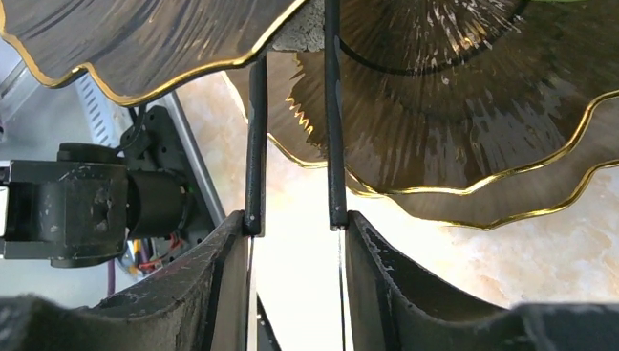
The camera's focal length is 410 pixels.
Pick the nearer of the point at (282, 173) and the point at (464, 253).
point at (464, 253)
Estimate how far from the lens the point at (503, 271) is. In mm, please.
271
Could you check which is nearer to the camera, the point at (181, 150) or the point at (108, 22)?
point at (108, 22)
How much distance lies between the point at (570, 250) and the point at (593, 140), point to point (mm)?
72
